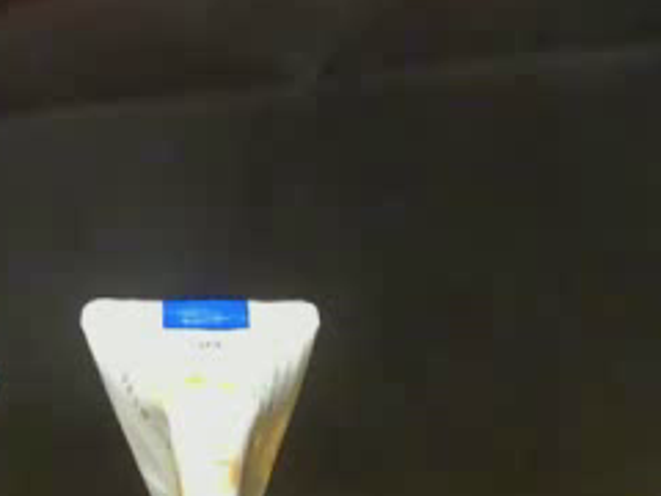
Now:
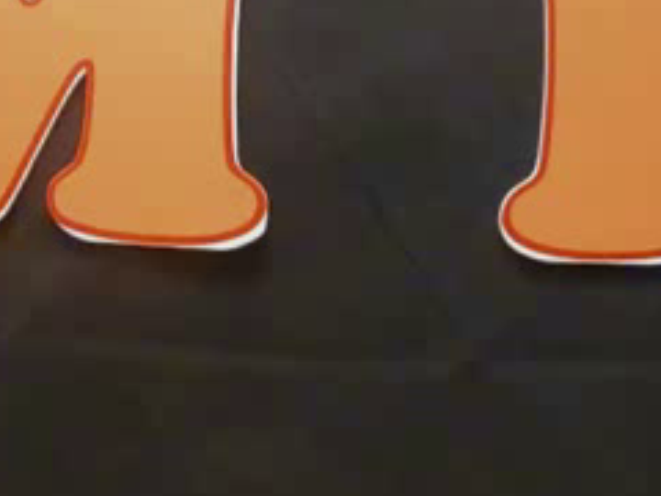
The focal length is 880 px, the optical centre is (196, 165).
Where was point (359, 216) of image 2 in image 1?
out of view
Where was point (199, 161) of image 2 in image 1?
out of view
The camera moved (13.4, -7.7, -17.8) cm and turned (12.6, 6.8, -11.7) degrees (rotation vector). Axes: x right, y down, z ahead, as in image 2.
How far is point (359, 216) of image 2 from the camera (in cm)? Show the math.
Same point in image 1: out of view, so can't triangulate
Estimated depth: about 53.0 cm
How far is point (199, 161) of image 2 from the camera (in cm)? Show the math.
Same point in image 1: out of view, so can't triangulate
Estimated depth: about 55.7 cm
